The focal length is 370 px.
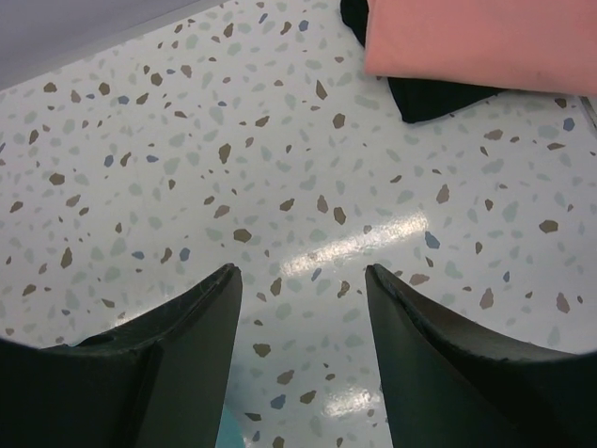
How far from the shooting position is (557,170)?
1.292 ft

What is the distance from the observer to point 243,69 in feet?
1.514

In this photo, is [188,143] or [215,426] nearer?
[215,426]

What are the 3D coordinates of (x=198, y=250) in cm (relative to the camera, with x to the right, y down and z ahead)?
(-11.5, 3.1, 42.9)

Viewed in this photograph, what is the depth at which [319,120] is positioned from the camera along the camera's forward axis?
43.8 centimetres

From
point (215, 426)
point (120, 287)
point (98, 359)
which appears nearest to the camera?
point (98, 359)

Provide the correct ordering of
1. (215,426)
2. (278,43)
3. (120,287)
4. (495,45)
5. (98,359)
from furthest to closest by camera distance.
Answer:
(278,43) > (120,287) > (495,45) > (215,426) > (98,359)

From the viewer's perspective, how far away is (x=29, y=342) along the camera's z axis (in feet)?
1.425

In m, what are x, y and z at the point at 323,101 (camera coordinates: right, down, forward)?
(0.030, -0.146, 0.441)

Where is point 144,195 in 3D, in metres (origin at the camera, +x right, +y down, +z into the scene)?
(-0.186, -0.035, 0.449)

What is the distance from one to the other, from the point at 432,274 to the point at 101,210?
0.394m

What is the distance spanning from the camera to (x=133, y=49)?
48.6 cm

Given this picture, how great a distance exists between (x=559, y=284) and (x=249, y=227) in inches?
13.26

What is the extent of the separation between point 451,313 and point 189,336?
65 mm

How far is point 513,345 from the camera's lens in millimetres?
69

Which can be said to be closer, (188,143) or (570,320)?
(570,320)

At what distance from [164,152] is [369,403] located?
37.1cm

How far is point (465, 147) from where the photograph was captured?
1.347 ft

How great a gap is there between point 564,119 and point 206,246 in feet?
1.401

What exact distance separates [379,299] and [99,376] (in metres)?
0.093

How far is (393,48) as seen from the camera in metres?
0.382

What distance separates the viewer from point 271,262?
41.6cm

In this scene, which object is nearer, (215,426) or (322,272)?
(215,426)
